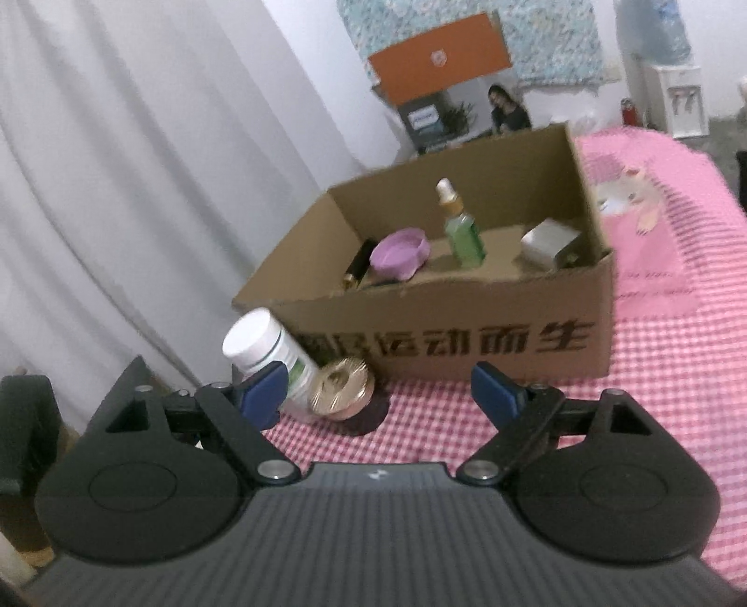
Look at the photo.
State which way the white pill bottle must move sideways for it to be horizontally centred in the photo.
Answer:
right
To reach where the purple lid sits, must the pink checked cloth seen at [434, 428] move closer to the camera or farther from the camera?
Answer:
farther
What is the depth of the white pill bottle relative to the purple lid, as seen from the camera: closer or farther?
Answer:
closer
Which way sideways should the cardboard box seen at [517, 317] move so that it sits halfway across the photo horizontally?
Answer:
left
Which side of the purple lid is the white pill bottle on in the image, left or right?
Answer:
left
